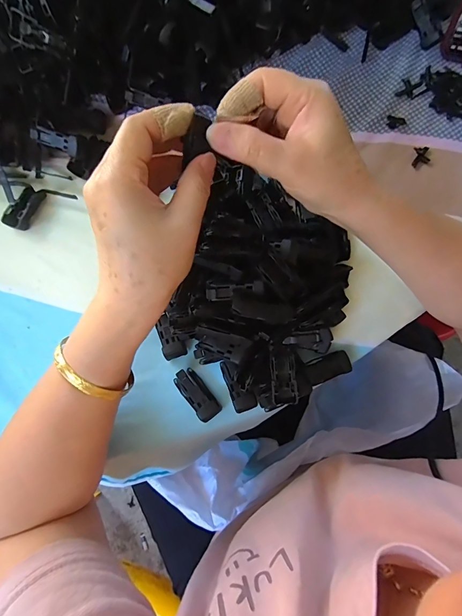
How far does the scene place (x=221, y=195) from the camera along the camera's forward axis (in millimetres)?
298

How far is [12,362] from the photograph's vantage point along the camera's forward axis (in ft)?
1.02

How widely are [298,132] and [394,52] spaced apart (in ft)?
0.95

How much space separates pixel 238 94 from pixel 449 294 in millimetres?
222

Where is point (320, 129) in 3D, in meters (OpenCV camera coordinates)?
(0.053, -0.107, 0.205)

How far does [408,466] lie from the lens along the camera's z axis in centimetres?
34.3

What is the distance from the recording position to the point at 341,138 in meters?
0.21

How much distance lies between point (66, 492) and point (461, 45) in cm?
57.0

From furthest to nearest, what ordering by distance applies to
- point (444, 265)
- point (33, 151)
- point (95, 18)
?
point (33, 151)
point (95, 18)
point (444, 265)

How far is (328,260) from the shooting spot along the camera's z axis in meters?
0.30

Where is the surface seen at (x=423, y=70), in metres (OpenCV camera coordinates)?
(0.212, -0.262, 0.381)

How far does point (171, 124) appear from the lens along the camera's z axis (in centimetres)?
19.6

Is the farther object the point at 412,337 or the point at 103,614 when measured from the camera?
the point at 412,337

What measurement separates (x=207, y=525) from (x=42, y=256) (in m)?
0.33

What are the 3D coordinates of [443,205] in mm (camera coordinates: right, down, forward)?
(217, -105, 352)

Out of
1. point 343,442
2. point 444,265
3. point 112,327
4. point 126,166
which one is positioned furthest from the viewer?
point 343,442

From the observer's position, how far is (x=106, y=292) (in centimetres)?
20.2

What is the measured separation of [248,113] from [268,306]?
128 millimetres

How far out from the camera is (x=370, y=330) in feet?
1.04

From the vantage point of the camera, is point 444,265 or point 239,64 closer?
point 444,265

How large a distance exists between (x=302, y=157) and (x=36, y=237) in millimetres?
269

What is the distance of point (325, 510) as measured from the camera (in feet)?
0.90

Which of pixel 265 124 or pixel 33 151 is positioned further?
pixel 33 151
